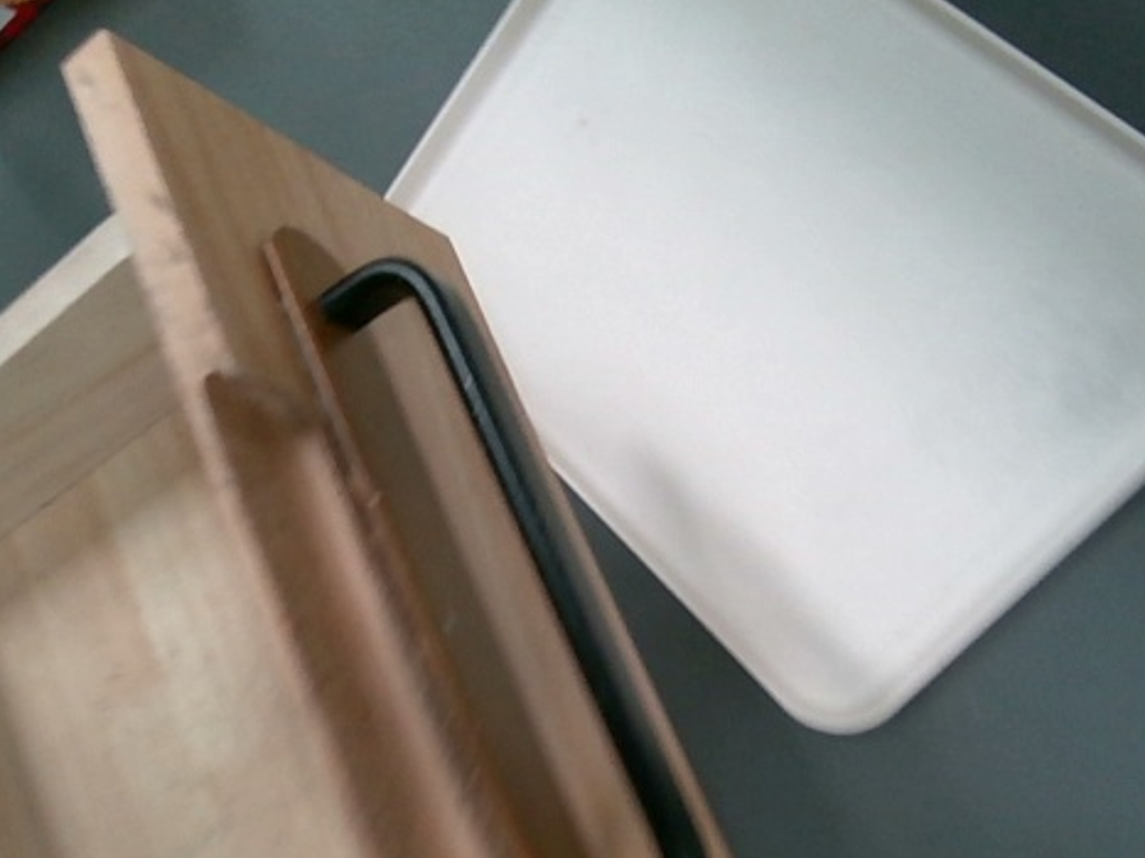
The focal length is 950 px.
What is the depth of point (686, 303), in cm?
45.9
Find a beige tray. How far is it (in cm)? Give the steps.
Pixel: (866, 301)
Endpoints: (575, 487), (1023, 56)
Size in the image = √((1023 - 575)² + (487 - 56)²) = 622 px
Real size ≈ 26.9 cm
Distance = focal length · real size / size in the image = 950 · 26.9 / 622 = 41.1 cm
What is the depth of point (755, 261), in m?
0.443
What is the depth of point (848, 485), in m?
0.429
